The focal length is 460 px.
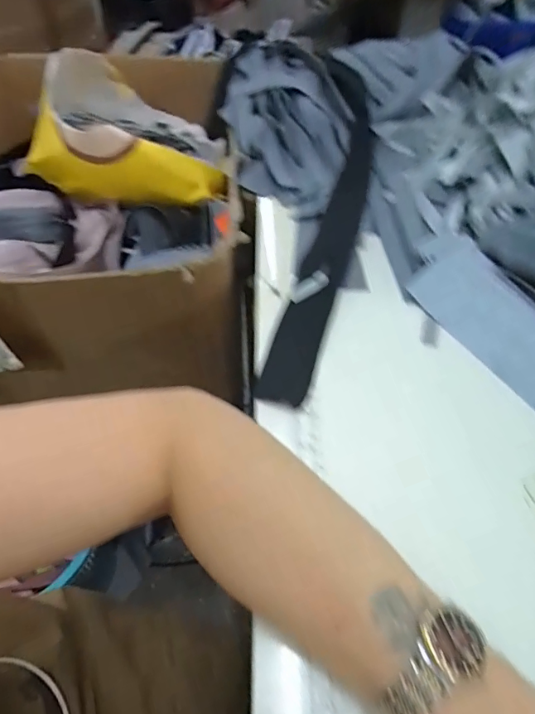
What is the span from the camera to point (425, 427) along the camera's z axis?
31.9 cm

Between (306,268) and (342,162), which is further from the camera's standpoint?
(342,162)

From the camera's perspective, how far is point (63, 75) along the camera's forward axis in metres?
0.61

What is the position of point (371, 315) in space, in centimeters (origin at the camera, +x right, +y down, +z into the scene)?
(8.4, -3.3, 37.2)

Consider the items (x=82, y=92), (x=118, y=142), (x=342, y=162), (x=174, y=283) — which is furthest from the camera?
(x=82, y=92)

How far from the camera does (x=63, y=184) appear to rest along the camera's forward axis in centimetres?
59.6

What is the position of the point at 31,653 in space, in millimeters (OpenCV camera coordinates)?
(-197, 247, 384)

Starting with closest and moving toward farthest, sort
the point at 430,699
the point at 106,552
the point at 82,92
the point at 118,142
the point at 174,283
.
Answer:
the point at 430,699
the point at 174,283
the point at 118,142
the point at 82,92
the point at 106,552

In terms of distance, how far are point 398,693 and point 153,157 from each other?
57.5 cm

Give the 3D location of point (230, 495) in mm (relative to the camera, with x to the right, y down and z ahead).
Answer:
(-18, 67, 224)

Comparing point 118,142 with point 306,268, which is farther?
point 118,142

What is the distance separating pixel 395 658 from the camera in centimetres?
19.2

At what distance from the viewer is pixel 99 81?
0.65 m

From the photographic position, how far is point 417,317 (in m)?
0.37

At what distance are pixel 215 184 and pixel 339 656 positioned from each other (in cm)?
54.8

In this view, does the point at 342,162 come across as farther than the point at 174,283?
Yes

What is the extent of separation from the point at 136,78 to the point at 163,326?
49.1 centimetres

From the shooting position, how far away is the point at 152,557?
92.5 centimetres

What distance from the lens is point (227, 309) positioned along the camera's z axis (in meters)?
0.40

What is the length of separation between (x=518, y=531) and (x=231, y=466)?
0.18m

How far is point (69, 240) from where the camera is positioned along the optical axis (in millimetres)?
587

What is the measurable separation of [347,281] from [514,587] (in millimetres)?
247

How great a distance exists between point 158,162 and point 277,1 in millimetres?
1235
